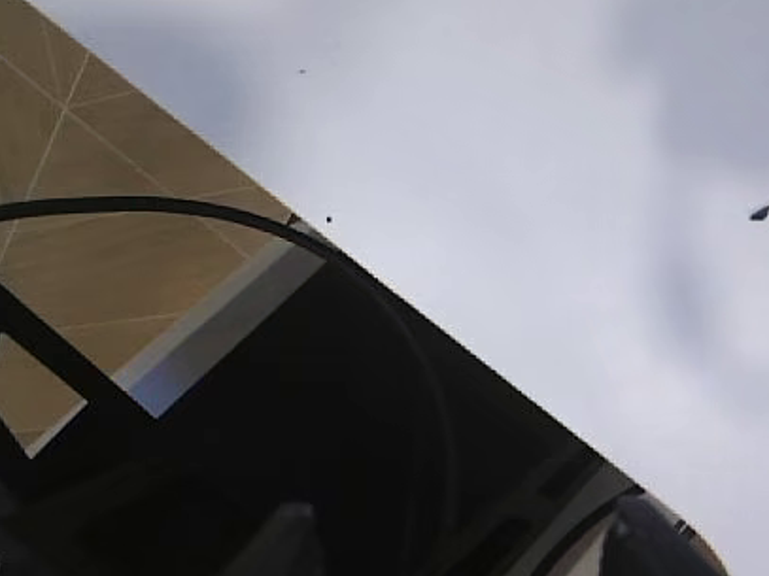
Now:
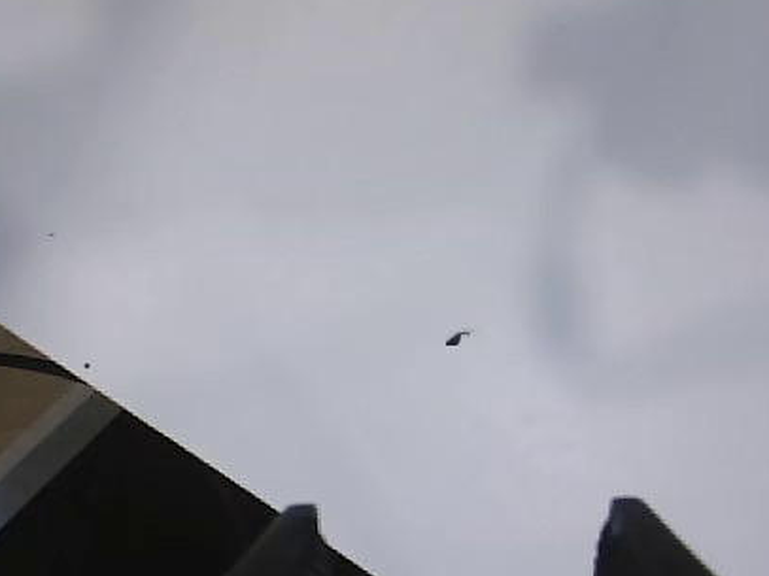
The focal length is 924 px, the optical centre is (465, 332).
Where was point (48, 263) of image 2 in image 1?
[294, 103]
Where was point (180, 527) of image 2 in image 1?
[356, 413]
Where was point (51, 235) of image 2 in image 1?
[301, 71]
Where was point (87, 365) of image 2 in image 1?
[329, 219]
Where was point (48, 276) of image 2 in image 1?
[292, 118]
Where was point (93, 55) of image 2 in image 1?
out of view
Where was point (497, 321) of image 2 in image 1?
out of view
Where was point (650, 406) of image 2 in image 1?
out of view
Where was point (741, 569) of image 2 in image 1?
out of view
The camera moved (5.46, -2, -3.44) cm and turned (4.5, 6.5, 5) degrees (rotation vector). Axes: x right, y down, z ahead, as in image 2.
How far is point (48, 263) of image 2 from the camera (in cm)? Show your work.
In image 1: (294, 103)
Lens distortion: small
With the camera's turn undone = (294, 103) rotated by (-4.5, -6.5, -5) degrees = (170, 194)
Shift in x = 170 - 48 = 122 px
Pixels from centre = 170 - 465 = -295 px
Depth = (focal length × move right - pixels from centre × move ahead) / shift = (924 × 5.46 - (-295) × (-3.44)) / 122 = (5045.04 - 1014.8) / 122 = 4030.24 / 122 = 33.0 cm
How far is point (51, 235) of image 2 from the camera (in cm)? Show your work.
In image 1: (301, 71)
Lens distortion: small
With the camera's turn undone = (301, 71) rotated by (-4.5, -6.5, -5) degrees = (175, 162)
Shift in x = 175 - 51 = 124 px
Pixels from centre = 175 - 465 = -290 px
Depth = (focal length × move right - pixels from centre × move ahead) / shift = (924 × 5.46 - (-290) × (-3.44)) / 124 = (5045.04 - 997.6) / 124 = 4047.44 / 124 = 32.6 cm
